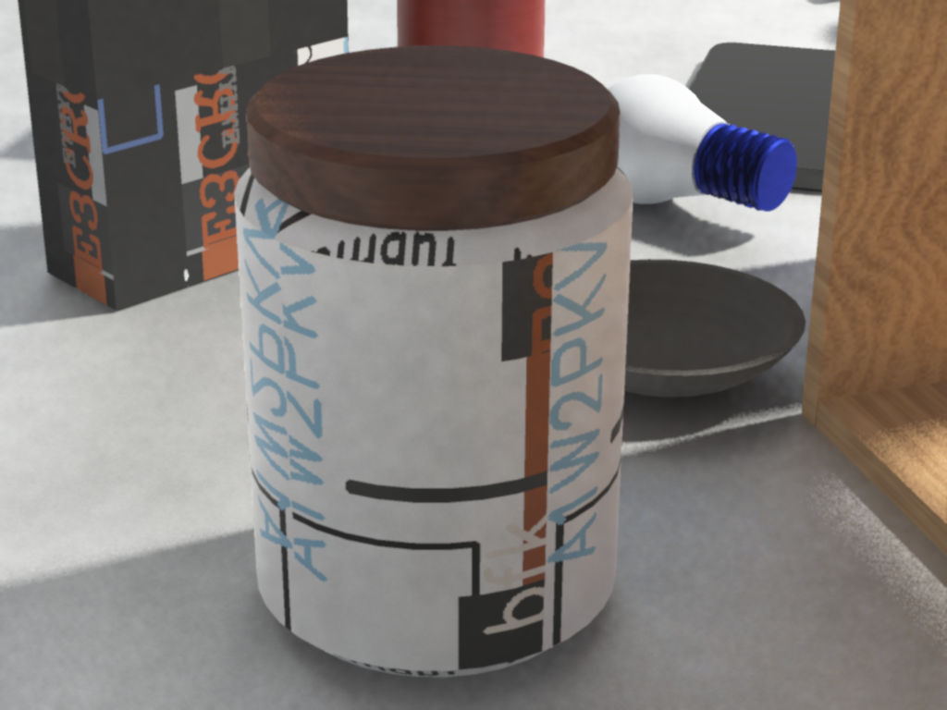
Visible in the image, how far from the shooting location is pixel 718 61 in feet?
2.54

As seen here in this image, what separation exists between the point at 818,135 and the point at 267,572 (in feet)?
1.18

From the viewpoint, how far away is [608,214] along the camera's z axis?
366 millimetres

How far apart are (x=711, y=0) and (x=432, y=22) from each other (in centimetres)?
22.9

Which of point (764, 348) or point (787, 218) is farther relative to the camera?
point (787, 218)

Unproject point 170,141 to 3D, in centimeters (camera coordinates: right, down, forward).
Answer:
(-9.3, -6.5, 55.7)

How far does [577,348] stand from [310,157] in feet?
0.22

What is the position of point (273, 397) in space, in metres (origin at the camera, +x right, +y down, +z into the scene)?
(-0.042, 0.009, 0.377)

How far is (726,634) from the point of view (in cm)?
41.1

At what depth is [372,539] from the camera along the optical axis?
0.38m

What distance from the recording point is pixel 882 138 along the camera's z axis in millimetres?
466

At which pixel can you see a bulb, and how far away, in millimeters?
[695,149], 614 millimeters

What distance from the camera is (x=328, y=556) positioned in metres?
0.38

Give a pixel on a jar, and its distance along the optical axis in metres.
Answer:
(435, 352), 0.354 metres

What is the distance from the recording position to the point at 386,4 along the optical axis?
88.3cm

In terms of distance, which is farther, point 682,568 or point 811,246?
point 811,246

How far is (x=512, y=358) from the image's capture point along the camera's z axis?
35.9 cm

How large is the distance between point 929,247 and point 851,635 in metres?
0.12

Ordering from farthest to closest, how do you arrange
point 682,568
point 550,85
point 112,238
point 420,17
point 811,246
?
point 420,17 > point 811,246 > point 112,238 > point 682,568 > point 550,85
